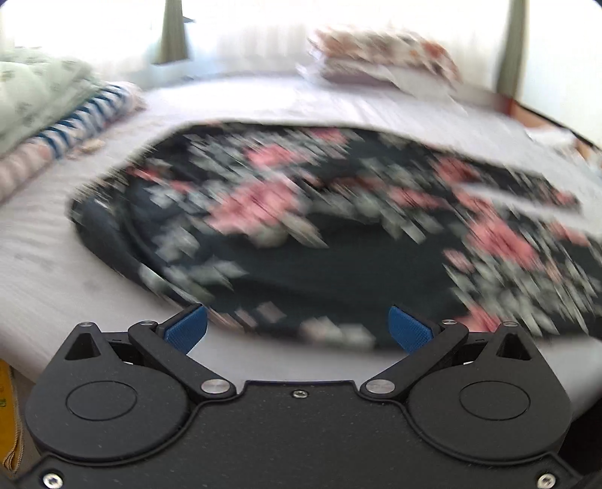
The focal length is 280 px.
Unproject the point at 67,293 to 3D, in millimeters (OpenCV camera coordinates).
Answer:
(-220, 54, 195)

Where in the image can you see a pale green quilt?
(33, 93)

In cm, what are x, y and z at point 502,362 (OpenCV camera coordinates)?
(5.7, 3.5, 5.8)

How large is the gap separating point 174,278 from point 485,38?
6.932 feet

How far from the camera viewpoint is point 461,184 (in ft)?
1.351

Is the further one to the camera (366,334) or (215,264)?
(215,264)

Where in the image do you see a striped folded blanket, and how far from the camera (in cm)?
(75, 123), 52.8 cm

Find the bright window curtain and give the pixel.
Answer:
(174,33)

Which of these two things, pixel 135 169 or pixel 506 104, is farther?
pixel 506 104

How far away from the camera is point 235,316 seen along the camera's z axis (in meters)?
0.195

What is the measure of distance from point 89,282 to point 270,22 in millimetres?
1746

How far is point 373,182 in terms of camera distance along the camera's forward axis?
34.9cm

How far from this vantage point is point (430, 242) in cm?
27.7

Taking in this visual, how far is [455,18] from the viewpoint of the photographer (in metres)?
1.168

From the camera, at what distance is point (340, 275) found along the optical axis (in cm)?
23.4

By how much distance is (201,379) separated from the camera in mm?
61

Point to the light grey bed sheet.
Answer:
(37, 232)

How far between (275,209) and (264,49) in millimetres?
1617

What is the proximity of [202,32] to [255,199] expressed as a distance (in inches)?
68.02

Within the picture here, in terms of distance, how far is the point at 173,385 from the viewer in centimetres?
5.6

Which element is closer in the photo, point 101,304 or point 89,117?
point 101,304
